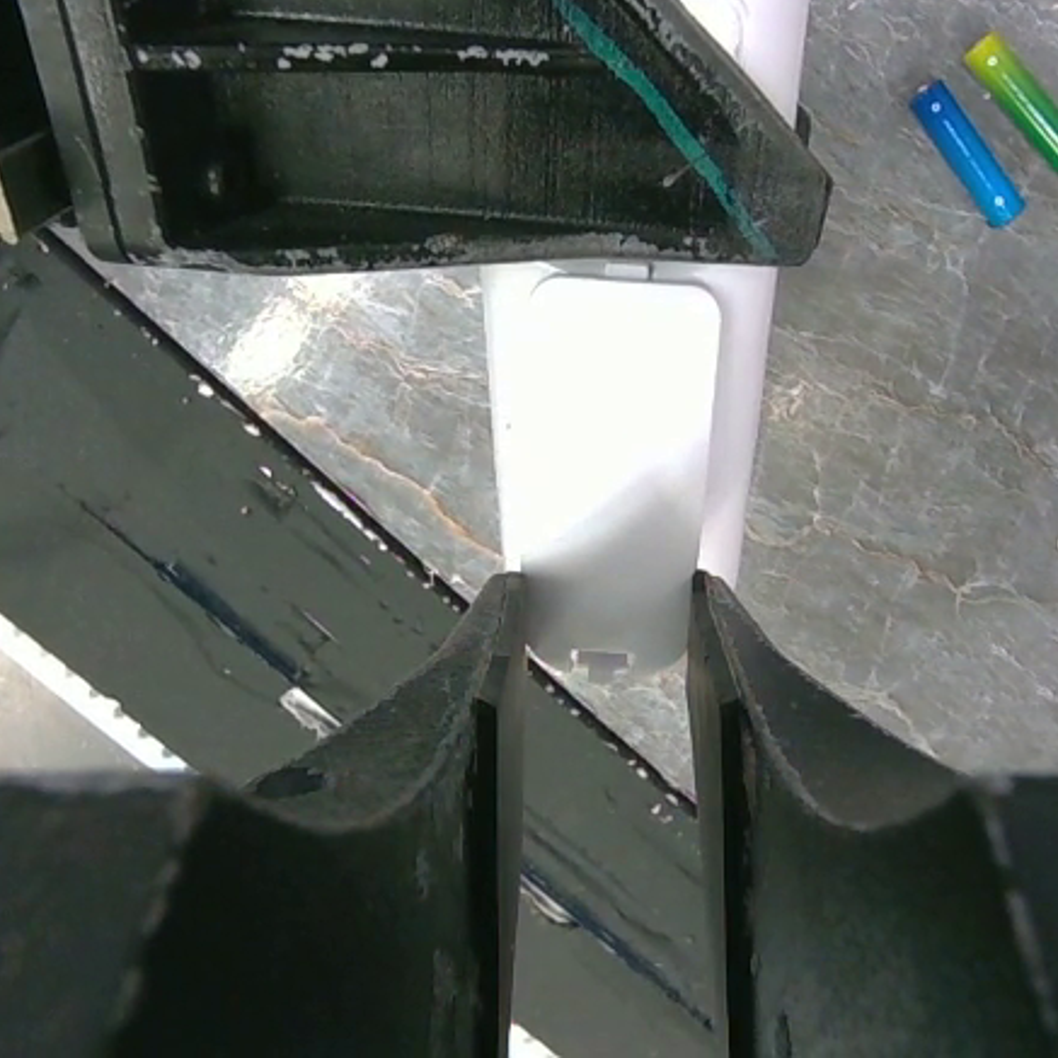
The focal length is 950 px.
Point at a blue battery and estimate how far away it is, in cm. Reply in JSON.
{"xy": [935, 107], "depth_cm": 25.1}
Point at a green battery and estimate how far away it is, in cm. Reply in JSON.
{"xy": [996, 64], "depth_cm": 24.7}
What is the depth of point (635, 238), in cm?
11.9
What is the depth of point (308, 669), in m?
0.321
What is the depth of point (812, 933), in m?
0.057
